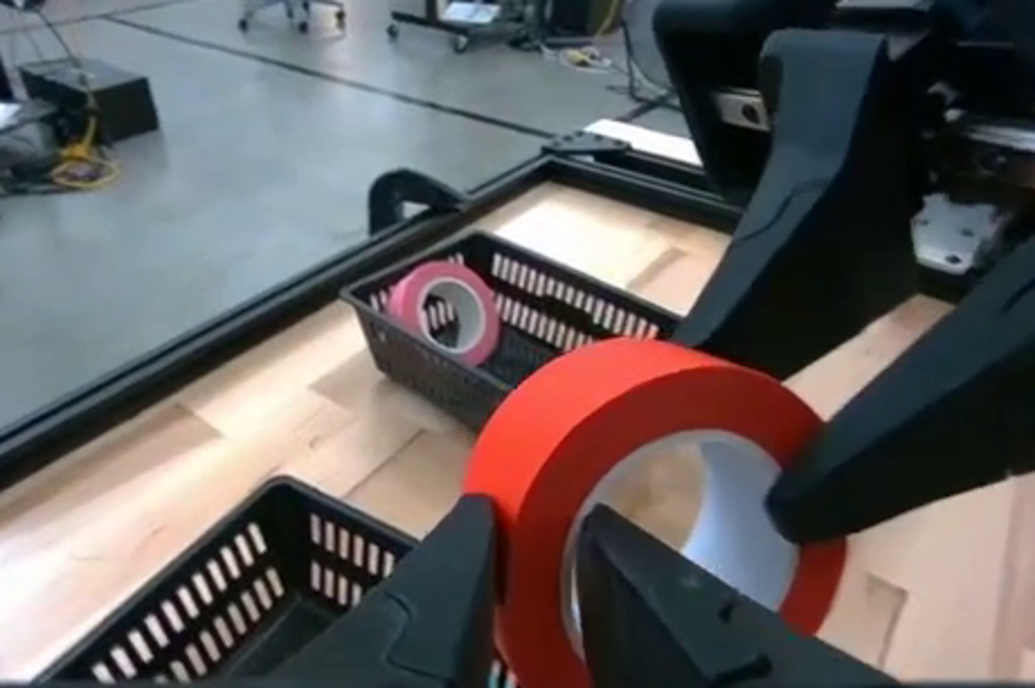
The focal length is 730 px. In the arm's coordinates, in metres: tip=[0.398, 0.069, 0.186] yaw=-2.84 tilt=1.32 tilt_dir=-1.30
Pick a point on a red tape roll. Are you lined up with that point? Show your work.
Red tape roll: at (626, 396)
Spot straight below the gripper: (537, 531)
Error right in the picture ≈ 0.010 m
Error up in the picture ≈ 0.003 m
Picture right, in the arm's axes = (cos(yaw), sin(yaw)) = (cos(-2.84), sin(-2.84)) = (-0.955, -0.297)
Picture up, in the arm's axes = (-sin(yaw), cos(yaw)) = (0.297, -0.955)
Move = error right * picture right + error up * picture up = 0.010 * (-0.955, -0.297) + 0.003 * (0.297, -0.955) = (-0.009, -0.006) m
Target = tip + move = (0.398, 0.069) + (-0.009, -0.006) = (0.389, 0.063) m
Distance to move = sqrt((-0.009)^2 + (-0.006)^2) = 0.011 m
Lined up (within 0.02 m)? 0.011 < 0.02, so yes
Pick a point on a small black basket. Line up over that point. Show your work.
Small black basket: at (565, 311)
Spot straight below the gripper: (537, 531)
Error right in the picture ≈ 0.056 m
Error up in the picture ≈ 0.300 m
Picture right, in the arm's axes = (cos(yaw), sin(yaw)) = (cos(-2.84), sin(-2.84)) = (-0.955, -0.297)
Picture up, in the arm's axes = (-sin(yaw), cos(yaw)) = (0.297, -0.955)
Move = error right * picture right + error up * picture up = 0.056 * (-0.955, -0.297) + 0.300 * (0.297, -0.955) = (0.036, -0.303) m
Target = tip + move = (0.398, 0.069) + (0.036, -0.303) = (0.434, -0.234) m
Distance to move = sqrt(0.036^2 + (-0.303)^2) = 0.305 m
Lined up before moving (within 0.02 m)? 0.305 >= 0.02, so no
